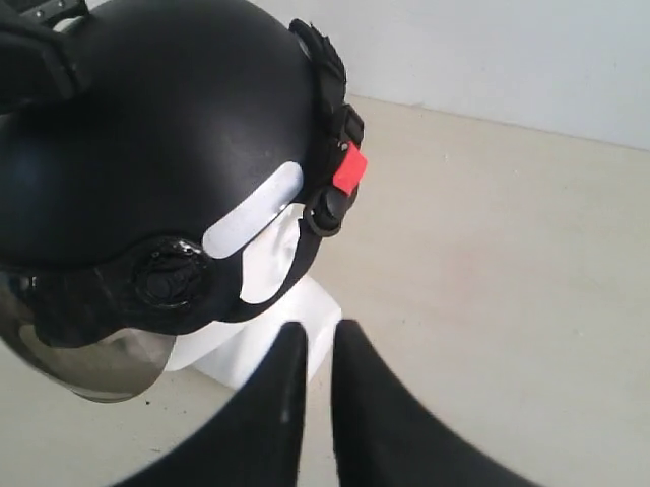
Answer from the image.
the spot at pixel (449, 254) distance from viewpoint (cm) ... 62
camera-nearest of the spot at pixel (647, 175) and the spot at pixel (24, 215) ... spot at pixel (24, 215)
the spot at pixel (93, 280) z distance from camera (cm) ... 25
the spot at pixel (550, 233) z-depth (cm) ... 63
